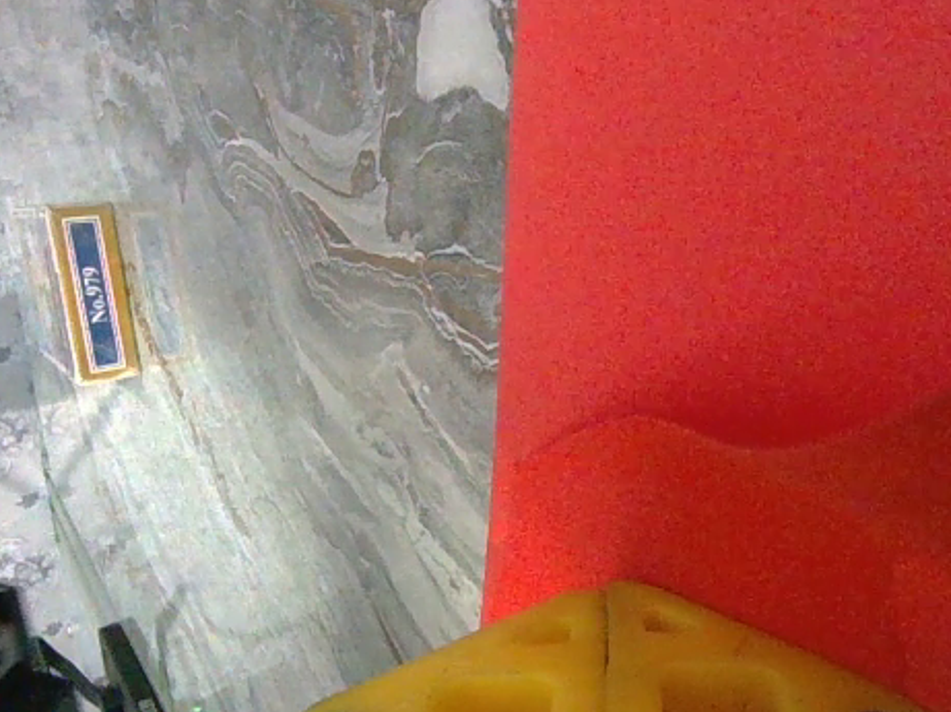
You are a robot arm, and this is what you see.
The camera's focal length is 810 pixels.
**How long is the small printed card, as best you can tell? I need it in millimeters. Roughly is fine.**
58

**Which is closest to the camera between the small printed card and the creased red sheet at [877, 353]?**
creased red sheet

